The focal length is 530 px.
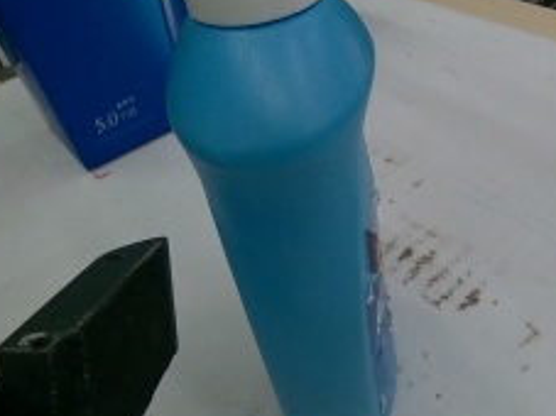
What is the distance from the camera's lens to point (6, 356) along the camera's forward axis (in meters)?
0.066

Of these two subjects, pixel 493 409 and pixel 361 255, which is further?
pixel 493 409

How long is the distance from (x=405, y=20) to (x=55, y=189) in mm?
344

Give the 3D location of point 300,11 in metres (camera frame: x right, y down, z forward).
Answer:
(0.005, -0.043, 0.119)

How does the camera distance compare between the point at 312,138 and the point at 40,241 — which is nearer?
the point at 312,138

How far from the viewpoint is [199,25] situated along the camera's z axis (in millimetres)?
124

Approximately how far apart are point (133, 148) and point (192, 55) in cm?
30.2

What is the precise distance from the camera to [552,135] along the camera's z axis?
0.342 metres

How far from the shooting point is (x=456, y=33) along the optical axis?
1.547 ft

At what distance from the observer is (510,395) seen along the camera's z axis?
217 mm

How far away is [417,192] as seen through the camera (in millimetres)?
325

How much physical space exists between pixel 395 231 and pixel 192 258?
4.72 inches

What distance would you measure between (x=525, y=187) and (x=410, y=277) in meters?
0.099

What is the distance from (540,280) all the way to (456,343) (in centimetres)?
5.9

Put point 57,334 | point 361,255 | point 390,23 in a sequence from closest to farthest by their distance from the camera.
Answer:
1. point 57,334
2. point 361,255
3. point 390,23

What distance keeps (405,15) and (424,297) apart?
1.137 ft

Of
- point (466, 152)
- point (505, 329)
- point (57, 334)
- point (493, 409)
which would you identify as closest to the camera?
point (57, 334)

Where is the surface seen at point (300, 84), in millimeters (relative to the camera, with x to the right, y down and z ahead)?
(5, -27, 120)

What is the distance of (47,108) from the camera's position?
1.263 ft

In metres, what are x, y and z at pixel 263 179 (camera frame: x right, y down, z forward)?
(-0.003, -0.007, 0.128)

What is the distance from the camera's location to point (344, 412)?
7.54 inches

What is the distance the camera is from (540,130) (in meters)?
0.348

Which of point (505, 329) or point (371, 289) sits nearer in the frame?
point (371, 289)
